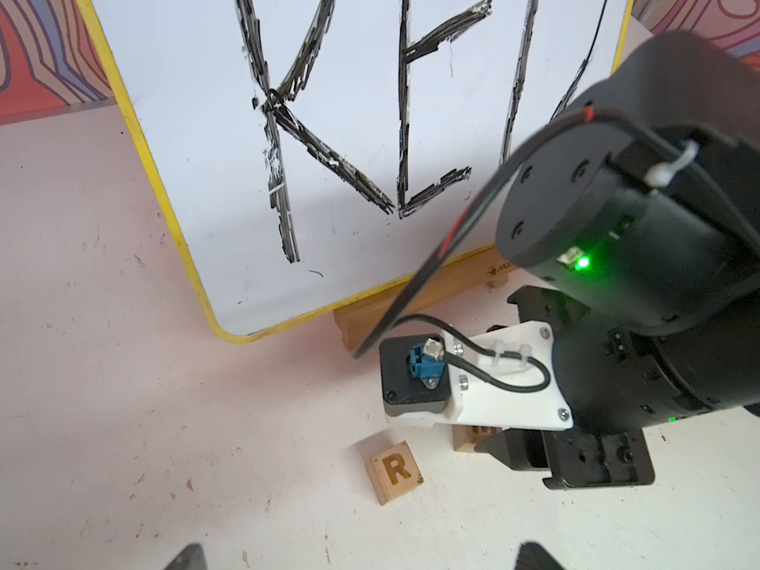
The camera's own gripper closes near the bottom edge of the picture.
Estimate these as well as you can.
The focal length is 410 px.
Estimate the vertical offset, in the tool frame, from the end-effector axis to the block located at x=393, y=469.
12.0 cm down

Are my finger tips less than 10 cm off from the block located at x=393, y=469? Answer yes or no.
no

